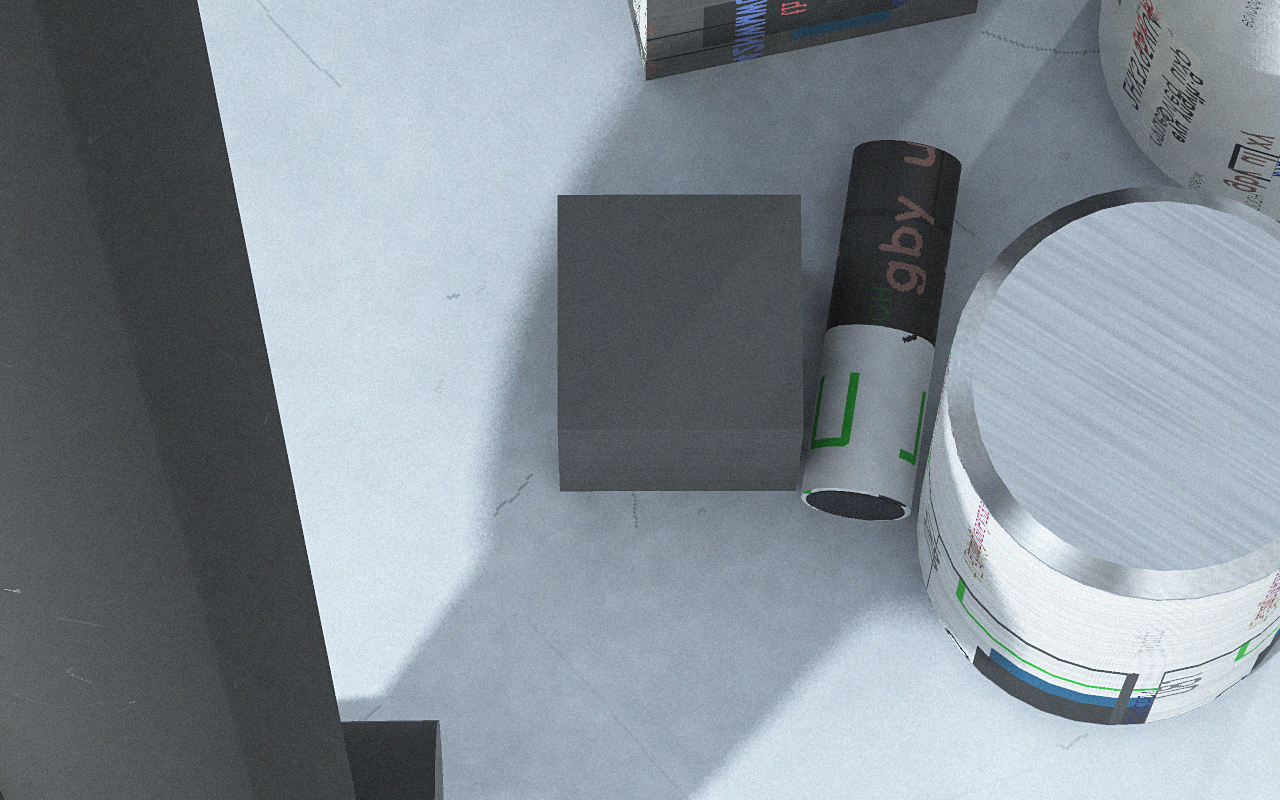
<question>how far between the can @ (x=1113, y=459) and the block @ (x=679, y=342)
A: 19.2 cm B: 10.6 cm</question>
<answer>B</answer>
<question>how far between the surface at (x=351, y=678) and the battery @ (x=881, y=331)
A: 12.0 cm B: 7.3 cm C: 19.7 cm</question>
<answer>A</answer>
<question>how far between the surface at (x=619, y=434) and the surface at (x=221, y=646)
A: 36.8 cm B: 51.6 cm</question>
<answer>A</answer>
